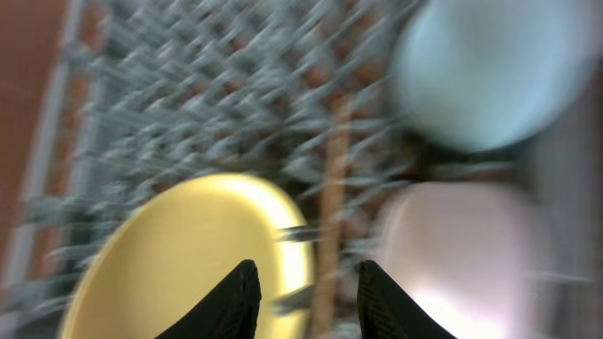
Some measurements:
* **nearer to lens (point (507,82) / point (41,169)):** Point (507,82).
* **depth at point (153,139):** 400 millimeters.
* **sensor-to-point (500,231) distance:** 148 millimeters.
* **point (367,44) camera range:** 300 millimeters.
